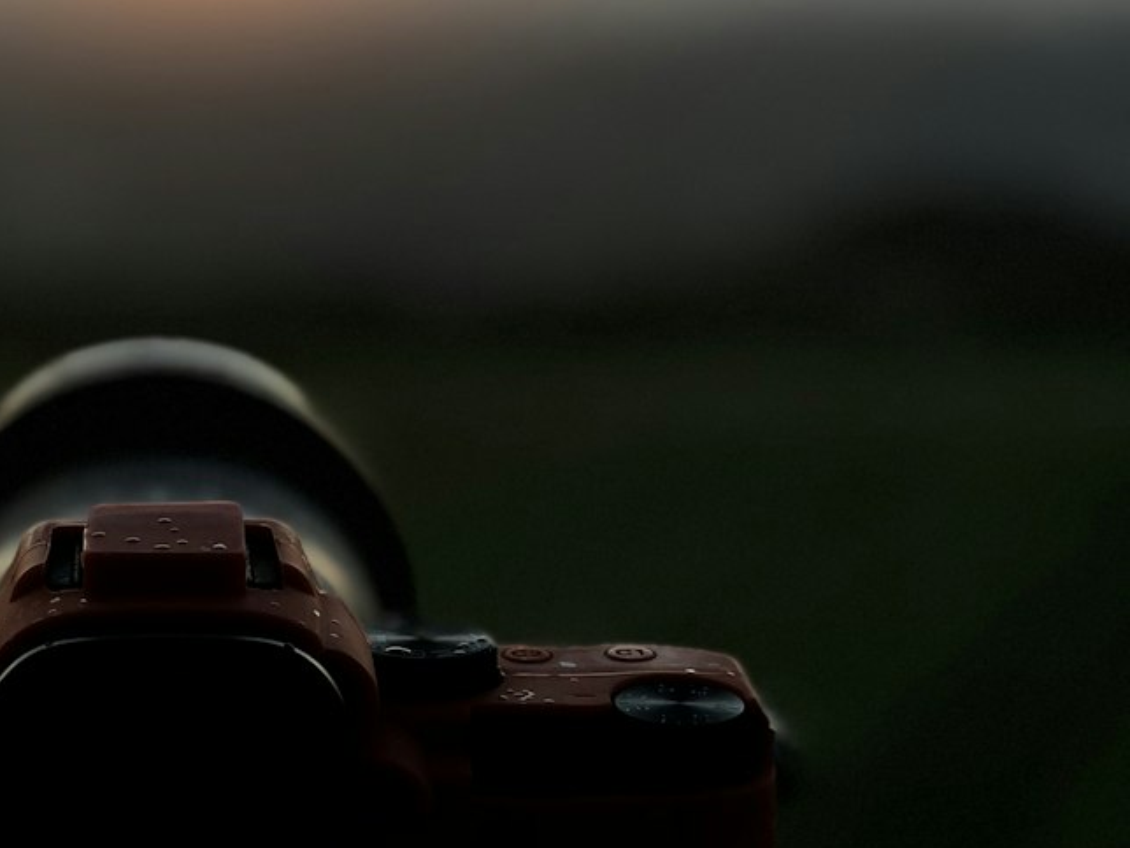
Q1. camera to the spot at x=688, y=724 distance pls
[centimeters] Roughly is fine.
A1. 43

Q2. the depth at the camera button @ x=679, y=703 (centimeters)? Roughly is fine.
A2. 43

Q3. Taking 100 centimeters as the threshold, is the camera lens beyond it from the camera? (Y/N)
A3. N

Q4. Could you tell me how far apart the camera lens @ x=148, y=460 and the camera button @ x=679, y=703 really are (centimeters)? Roughly is fine.
A4. 18

Q5. camera to the spot at x=150, y=682 distance pls
[centimeters] Roughly is fine.
A5. 41

